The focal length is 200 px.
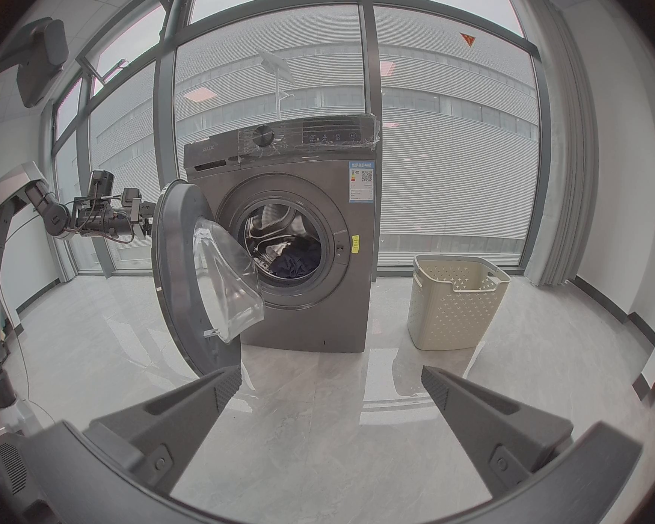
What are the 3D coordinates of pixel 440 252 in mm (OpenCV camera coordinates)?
(850, -79, 1350)

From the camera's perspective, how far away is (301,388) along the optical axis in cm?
61.9

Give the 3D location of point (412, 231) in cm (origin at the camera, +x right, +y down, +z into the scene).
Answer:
(58.9, -21.4, 129.0)

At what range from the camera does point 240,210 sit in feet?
1.844

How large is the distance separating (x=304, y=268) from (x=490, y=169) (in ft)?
4.768

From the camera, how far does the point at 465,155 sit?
40.97 inches

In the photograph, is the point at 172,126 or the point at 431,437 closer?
the point at 431,437

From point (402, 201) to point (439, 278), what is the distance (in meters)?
0.590

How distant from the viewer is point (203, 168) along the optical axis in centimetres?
50.7

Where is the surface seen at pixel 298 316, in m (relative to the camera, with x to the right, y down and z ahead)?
(-0.106, 0.197, 0.694)

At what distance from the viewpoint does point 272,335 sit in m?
0.752

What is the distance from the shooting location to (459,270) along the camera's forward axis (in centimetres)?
81.8

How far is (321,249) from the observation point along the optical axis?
589 millimetres

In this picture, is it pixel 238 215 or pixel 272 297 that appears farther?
pixel 272 297

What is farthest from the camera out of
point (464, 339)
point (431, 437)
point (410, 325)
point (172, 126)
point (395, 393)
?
point (172, 126)

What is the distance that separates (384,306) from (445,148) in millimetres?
1074

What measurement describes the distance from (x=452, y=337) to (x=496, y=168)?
4.109 ft

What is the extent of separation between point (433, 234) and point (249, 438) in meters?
1.499

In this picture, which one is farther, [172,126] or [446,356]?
[172,126]

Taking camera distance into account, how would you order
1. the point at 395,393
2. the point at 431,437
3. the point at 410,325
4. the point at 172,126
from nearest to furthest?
1. the point at 431,437
2. the point at 395,393
3. the point at 410,325
4. the point at 172,126

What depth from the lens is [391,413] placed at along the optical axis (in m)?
0.511

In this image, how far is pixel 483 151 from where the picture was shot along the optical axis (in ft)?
3.320

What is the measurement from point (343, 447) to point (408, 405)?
257 millimetres
